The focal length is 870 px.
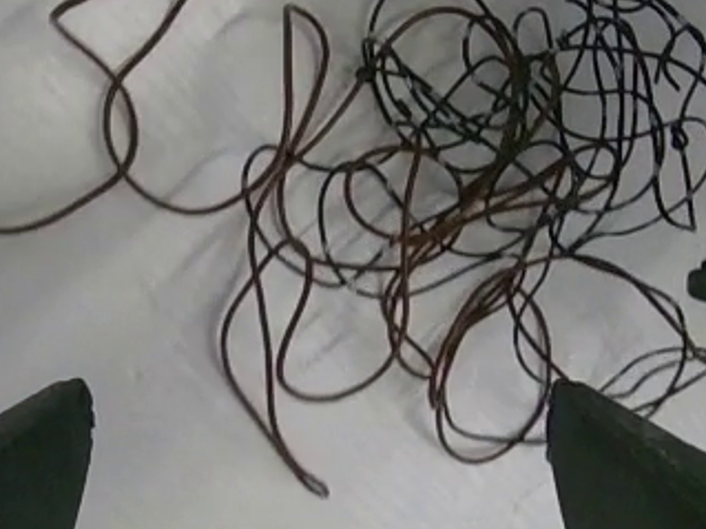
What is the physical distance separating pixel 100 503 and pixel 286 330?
0.229 feet

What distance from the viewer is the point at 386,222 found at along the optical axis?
253 mm

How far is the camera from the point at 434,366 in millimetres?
269

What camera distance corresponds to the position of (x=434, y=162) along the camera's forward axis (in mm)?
257

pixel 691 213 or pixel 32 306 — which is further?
pixel 691 213

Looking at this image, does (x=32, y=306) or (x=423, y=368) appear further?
(x=423, y=368)

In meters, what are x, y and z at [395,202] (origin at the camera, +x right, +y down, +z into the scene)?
(0.012, -0.018, 0.253)

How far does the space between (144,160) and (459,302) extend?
0.346 ft

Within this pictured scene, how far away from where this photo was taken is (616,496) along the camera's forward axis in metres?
0.115

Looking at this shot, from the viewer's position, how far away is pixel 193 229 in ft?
0.754

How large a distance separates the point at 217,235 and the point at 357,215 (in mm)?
41

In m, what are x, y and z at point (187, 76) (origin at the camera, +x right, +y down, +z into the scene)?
(-0.042, -0.048, 0.222)

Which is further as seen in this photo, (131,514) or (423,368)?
(423,368)

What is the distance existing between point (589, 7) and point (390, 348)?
0.120m

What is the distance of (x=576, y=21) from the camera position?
267 millimetres

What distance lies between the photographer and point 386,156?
24.9 cm

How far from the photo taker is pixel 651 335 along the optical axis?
12.03 inches
